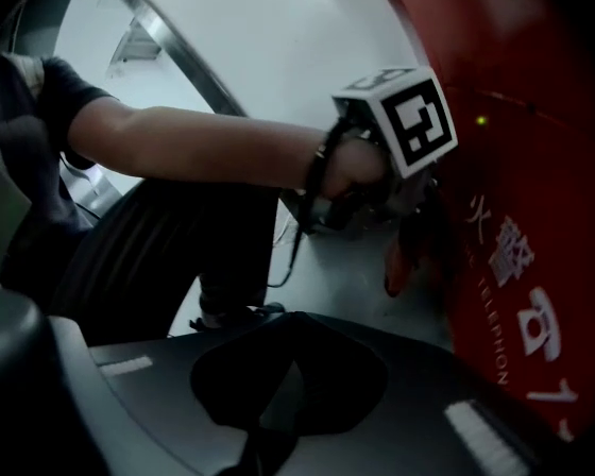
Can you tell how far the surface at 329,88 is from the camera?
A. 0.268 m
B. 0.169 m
A.
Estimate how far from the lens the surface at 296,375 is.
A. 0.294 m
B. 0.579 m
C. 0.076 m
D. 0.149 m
A.
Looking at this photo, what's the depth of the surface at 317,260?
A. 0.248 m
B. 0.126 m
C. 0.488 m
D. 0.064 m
C.
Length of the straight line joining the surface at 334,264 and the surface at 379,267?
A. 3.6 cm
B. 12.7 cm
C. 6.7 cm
B.
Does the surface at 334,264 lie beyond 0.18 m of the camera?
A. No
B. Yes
B.
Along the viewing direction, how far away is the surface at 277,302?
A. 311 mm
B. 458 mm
B.
